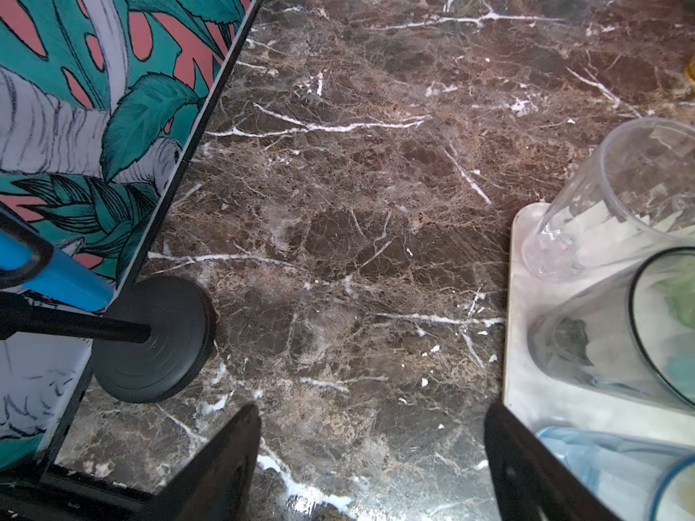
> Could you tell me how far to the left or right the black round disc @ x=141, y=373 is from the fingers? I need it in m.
left by 0.211 metres
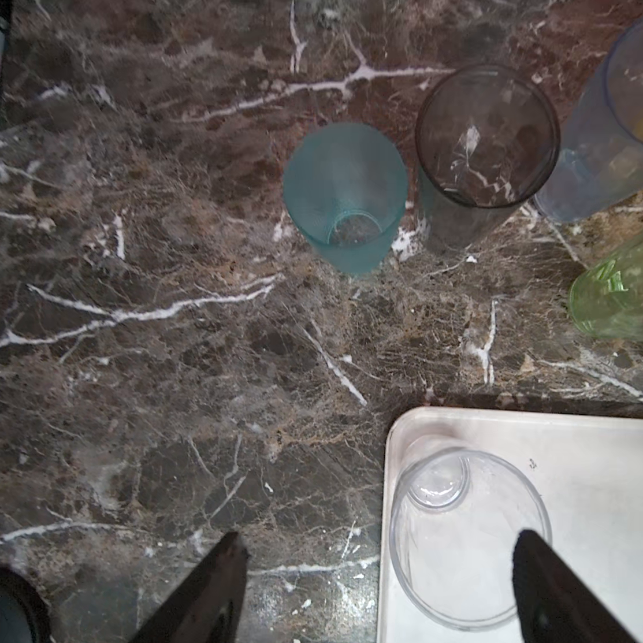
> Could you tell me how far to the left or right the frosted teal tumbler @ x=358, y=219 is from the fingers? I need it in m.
left by 0.017 metres
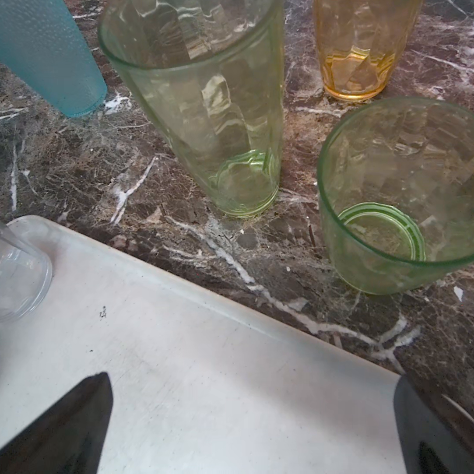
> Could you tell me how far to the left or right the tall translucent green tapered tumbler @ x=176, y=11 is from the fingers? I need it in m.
left by 0.041 metres
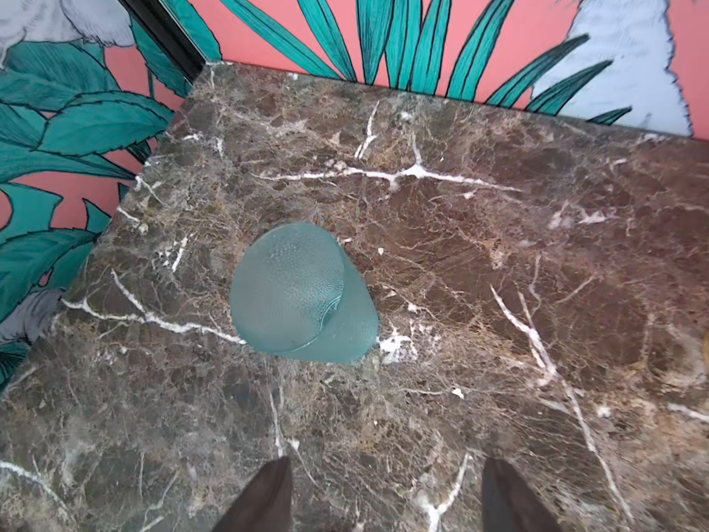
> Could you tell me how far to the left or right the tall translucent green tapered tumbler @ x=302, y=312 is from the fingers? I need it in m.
left by 0.049 metres
